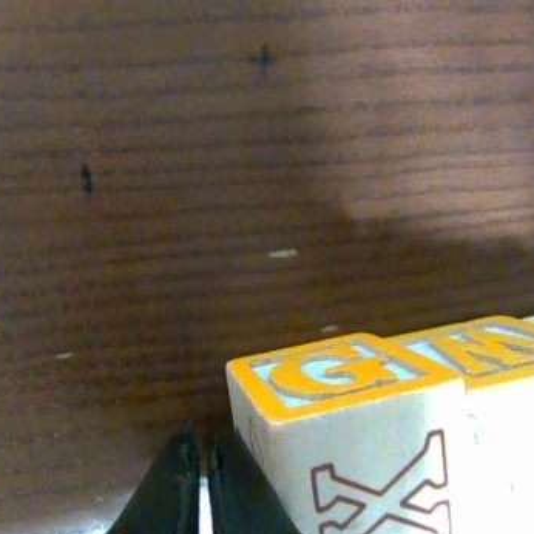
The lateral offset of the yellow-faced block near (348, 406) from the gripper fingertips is 21 mm right.
